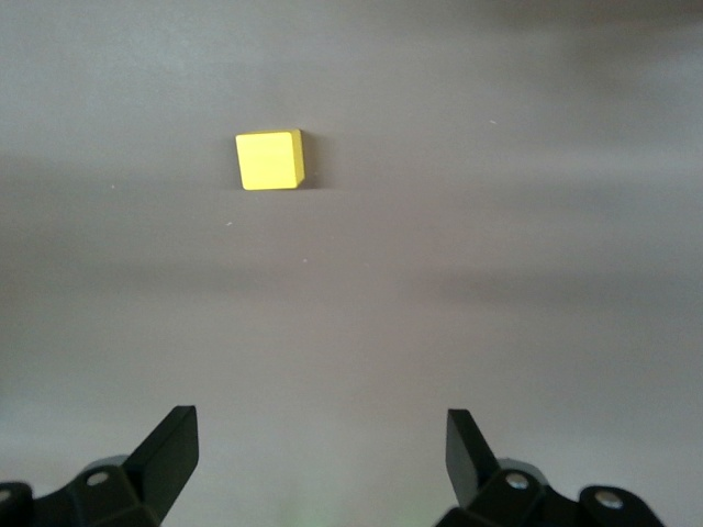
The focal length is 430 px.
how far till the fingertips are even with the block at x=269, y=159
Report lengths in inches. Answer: Around 9.0 in.
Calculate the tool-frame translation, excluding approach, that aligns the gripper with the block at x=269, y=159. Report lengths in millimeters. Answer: 62 mm to the left / 127 mm up.
